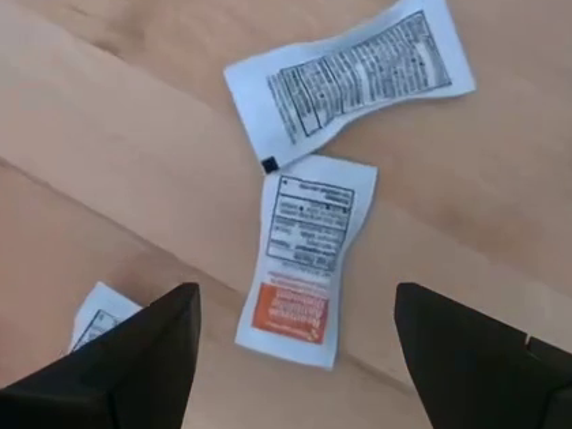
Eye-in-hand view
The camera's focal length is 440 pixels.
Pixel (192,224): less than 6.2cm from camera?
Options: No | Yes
No

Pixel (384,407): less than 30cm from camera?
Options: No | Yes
Yes

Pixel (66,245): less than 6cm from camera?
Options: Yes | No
No

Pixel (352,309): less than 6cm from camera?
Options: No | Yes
No

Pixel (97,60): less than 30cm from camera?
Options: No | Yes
Yes

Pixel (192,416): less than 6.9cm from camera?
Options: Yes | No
No

